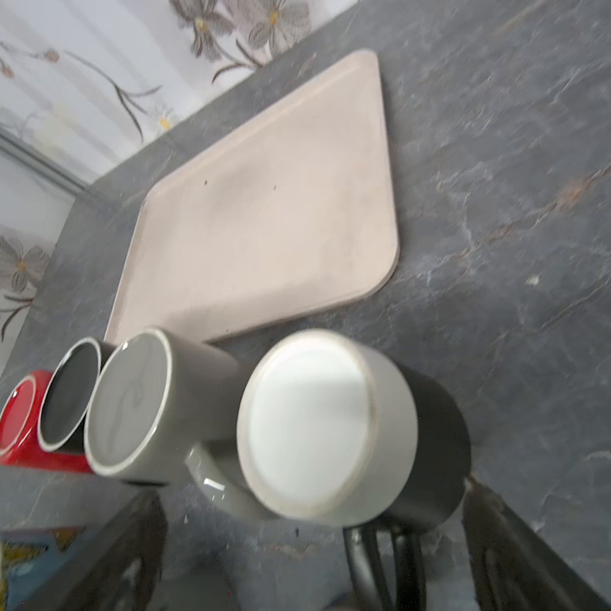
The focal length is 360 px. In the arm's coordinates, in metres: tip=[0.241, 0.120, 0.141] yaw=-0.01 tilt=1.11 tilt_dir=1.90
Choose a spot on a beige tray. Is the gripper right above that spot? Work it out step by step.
Beige tray: pixel (265, 234)
Spot straight below the gripper: (438, 525)
Error right in the image ~ -0.130 m
Error up in the image ~ 0.240 m
Image right, in the arm's axes = (cos(yaw), sin(yaw)) = (cos(-0.01), sin(-0.01)) = (1.000, -0.010)
Image up, in the arm's axes = (-sin(yaw), cos(yaw)) = (0.010, 1.000)
Move = error right * image right + error up * image up = -0.130 * (1.000, -0.010) + 0.240 * (0.010, 1.000) = (-0.128, 0.241) m
Target = tip + move = (0.241, 0.120) + (-0.128, 0.241) = (0.113, 0.361) m
Length of the move = sqrt((-0.128)**2 + 0.241**2) = 0.273 m
Lined up (within 0.02 m)? 0.273 >= 0.02, so no
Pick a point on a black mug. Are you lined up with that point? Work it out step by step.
Black mug: pixel (75, 377)
Spot straight below the gripper: (438, 525)
Error right in the image ~ -0.242 m
Error up in the image ~ 0.093 m
Image right, in the arm's axes = (cos(yaw), sin(yaw)) = (cos(-0.01), sin(-0.01)) = (1.000, -0.010)
Image up, in the arm's axes = (-sin(yaw), cos(yaw)) = (0.010, 1.000)
Move = error right * image right + error up * image up = -0.242 * (1.000, -0.010) + 0.093 * (0.010, 1.000) = (-0.241, 0.095) m
Target = tip + move = (0.241, 0.120) + (-0.241, 0.095) = (0.000, 0.215) m
Length of the move = sqrt((-0.241)**2 + 0.095**2) = 0.259 m
Lined up (within 0.02 m)? 0.259 >= 0.02, so no
